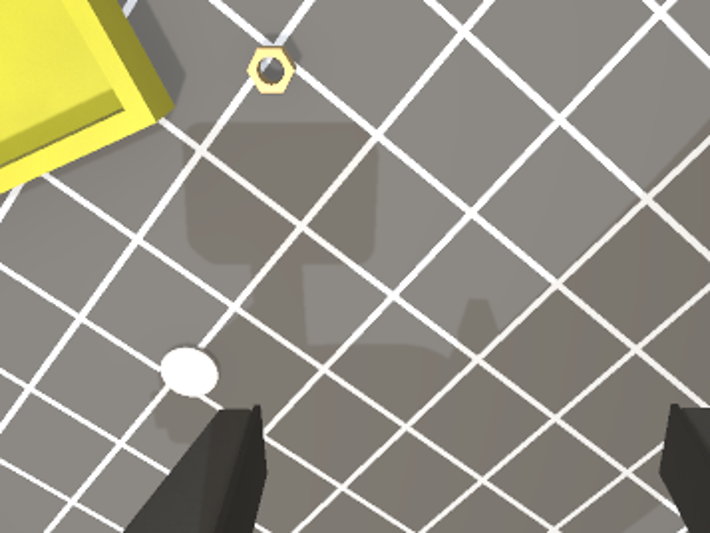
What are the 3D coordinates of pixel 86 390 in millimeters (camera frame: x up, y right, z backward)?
(-50, -107, -300)

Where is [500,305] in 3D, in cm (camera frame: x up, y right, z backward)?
(-1.5, 5.3, -27.3)

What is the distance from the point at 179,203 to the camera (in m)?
0.265

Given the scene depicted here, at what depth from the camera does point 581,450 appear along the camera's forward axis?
0.976 feet

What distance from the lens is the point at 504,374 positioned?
0.285 meters

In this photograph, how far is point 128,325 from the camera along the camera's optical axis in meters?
0.287

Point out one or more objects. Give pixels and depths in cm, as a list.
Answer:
- nut [261, 78]: 24.0 cm
- coin [189, 370]: 29.1 cm

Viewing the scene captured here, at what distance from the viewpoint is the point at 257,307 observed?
280 mm

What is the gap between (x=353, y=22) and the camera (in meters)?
0.236

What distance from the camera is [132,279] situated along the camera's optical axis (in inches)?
10.96

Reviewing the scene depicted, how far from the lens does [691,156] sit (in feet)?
0.807
